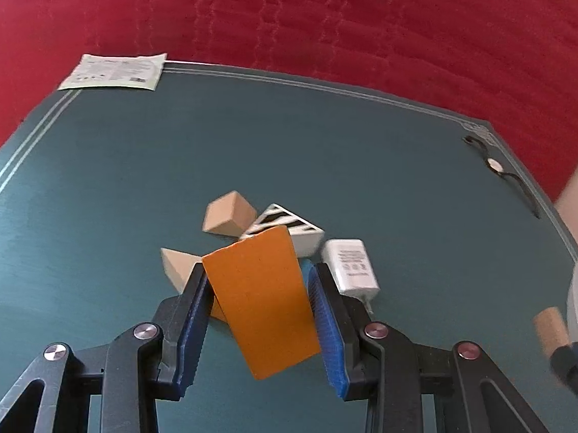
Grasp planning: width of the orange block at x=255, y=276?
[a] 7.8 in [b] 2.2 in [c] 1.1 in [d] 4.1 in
c
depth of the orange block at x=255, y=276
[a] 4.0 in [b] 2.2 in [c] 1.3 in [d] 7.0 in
a
